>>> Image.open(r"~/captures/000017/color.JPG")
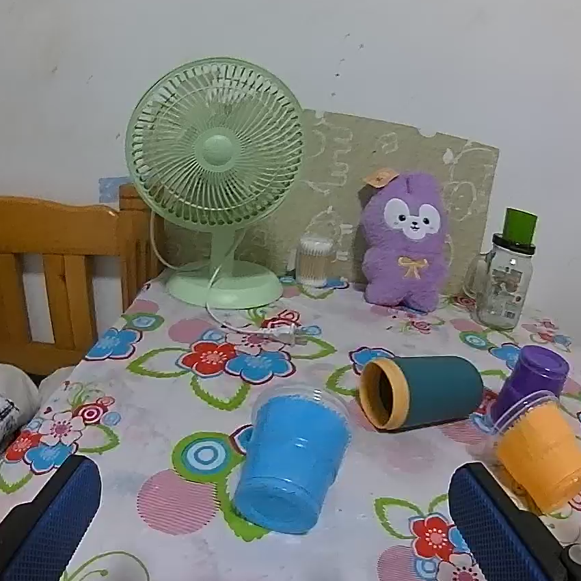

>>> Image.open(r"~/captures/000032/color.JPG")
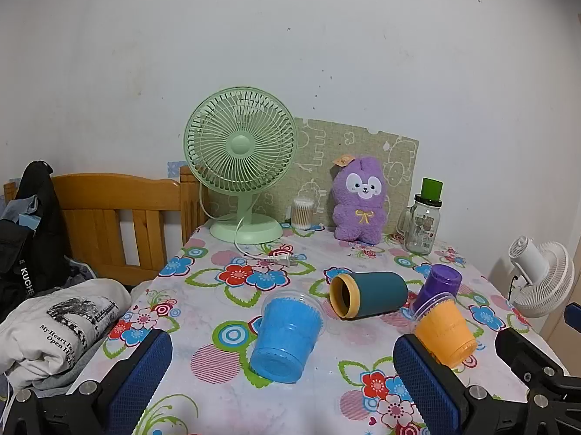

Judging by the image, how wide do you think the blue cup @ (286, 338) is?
approximately 2.3 inches

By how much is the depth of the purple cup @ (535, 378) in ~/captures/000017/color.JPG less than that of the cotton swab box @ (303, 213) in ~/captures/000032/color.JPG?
13.9 inches

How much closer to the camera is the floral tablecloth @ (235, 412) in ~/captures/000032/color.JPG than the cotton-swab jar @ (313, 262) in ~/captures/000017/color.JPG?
17.6 inches

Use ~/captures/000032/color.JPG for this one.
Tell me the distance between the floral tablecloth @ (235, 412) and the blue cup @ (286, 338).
approximately 3.4 inches

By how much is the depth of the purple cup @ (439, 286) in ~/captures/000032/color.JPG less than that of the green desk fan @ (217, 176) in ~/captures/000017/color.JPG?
4.8 inches

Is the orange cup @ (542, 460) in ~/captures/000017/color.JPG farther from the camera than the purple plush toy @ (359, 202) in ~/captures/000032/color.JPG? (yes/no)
no

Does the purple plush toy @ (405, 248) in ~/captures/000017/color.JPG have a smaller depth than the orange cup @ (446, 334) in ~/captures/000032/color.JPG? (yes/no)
no

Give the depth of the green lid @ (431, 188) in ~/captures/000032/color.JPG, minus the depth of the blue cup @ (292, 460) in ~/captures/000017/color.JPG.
11.8 inches

